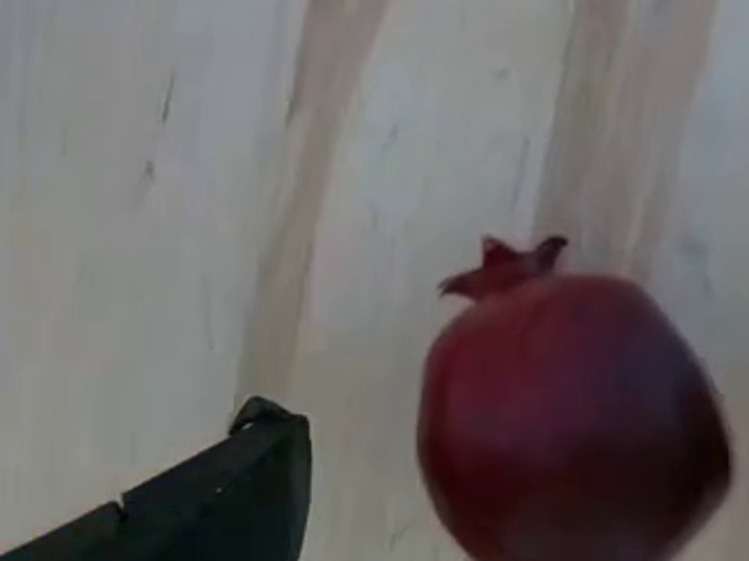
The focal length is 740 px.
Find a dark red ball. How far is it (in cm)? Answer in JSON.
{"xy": [576, 431], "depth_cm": 8.9}
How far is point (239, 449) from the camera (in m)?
0.089
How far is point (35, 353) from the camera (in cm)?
13.6
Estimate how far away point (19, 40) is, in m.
0.134
